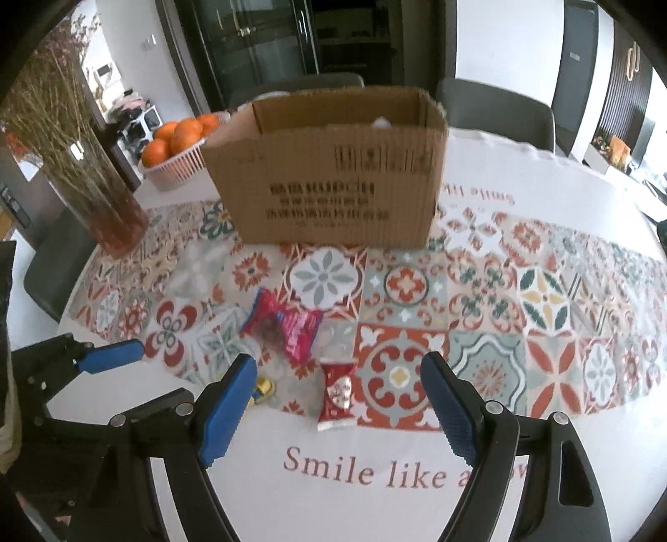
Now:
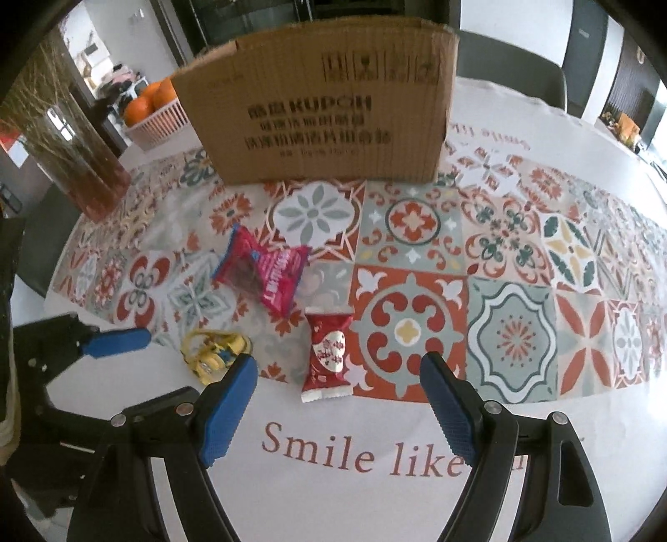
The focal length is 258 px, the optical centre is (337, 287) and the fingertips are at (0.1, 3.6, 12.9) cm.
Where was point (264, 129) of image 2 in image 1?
[283, 203]
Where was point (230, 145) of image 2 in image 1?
[252, 213]
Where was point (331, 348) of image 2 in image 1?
[340, 389]
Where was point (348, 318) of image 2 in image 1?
[354, 367]
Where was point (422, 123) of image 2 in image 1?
[416, 204]
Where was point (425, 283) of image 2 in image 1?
[414, 337]
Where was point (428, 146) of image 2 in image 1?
[421, 222]
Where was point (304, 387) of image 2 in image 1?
[319, 419]
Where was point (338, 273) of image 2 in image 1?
[345, 330]
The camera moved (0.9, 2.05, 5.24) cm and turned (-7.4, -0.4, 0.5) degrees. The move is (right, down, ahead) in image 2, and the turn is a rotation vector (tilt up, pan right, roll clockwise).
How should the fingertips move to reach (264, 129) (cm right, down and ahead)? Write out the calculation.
Match in image 1: (283, 203)
Lens distortion: too large to triangulate
Depth by eye ≈ 19.0 cm
Right of the camera ≈ -6.5 cm
Down from the camera ≈ -13.9 cm
Offset = (right, down, depth) - fingertips = (-6.5, -13.9, 19.0) - (0.1, 3.6, 12.9) = (-6.6, -17.5, 6.1) cm
Would the fingertips close on that exact spot? no
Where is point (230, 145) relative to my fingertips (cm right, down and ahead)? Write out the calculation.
Match in image 1: (252, 213)
Lens distortion: too large to triangulate
Depth by eye ≈ 20.7 cm
Right of the camera ≈ -10.4 cm
Down from the camera ≈ -13.7 cm
Offset = (right, down, depth) - fingertips = (-10.4, -13.7, 20.7) - (0.1, 3.6, 12.9) = (-10.5, -17.3, 7.8) cm
Would the fingertips close on that exact spot? no
